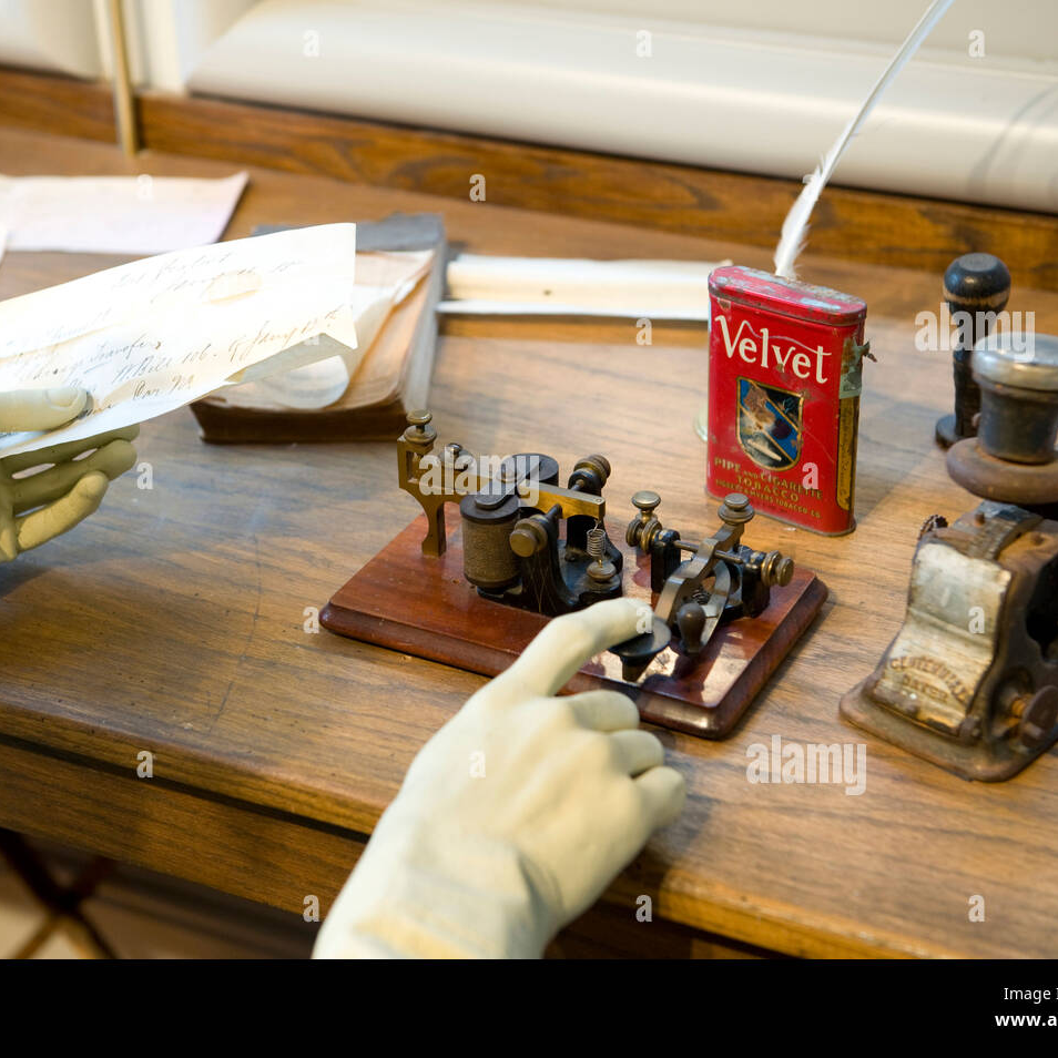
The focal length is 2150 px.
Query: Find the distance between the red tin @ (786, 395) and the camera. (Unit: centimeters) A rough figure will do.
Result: around 94 cm
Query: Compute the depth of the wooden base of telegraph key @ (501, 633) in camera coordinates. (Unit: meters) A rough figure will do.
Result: around 0.89 m
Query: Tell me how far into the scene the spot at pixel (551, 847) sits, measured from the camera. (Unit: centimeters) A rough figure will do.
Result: around 78 cm
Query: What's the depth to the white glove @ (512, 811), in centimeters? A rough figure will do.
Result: around 79 cm
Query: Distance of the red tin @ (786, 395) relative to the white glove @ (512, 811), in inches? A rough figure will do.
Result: around 10 in
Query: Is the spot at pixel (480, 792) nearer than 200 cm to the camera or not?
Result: yes
